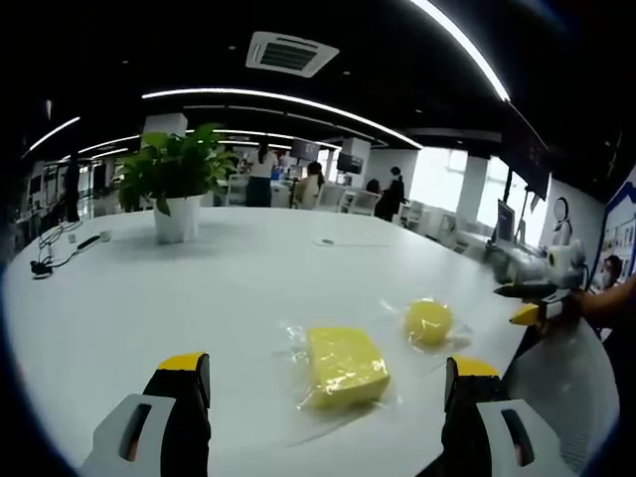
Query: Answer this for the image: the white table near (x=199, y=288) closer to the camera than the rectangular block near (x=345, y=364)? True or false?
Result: false
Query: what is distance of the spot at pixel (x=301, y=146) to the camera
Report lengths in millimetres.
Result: Looks like 3158 millimetres.
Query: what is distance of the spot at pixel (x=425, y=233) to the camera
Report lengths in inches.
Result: Roughly 187.8 inches.
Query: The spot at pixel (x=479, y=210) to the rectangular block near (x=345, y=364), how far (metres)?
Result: Somewhere around 5.147 metres.
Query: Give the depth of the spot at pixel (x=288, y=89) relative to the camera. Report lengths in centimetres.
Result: It's about 301.2 centimetres away.
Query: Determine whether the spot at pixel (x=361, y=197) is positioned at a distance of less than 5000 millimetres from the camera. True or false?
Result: true
